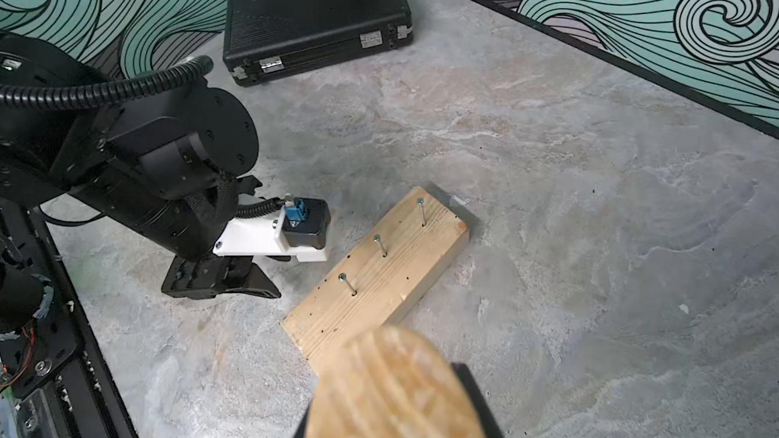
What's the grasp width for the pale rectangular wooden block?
Around 8.4 centimetres, I'd say.
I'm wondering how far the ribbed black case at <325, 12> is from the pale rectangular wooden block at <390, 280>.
Roughly 42.7 centimetres in a straight line.
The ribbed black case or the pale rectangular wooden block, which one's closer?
It's the pale rectangular wooden block.
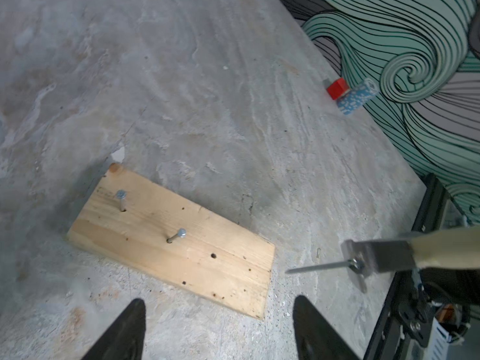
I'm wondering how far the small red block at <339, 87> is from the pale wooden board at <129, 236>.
Roughly 50.9 centimetres in a straight line.
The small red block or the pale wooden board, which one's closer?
It's the pale wooden board.
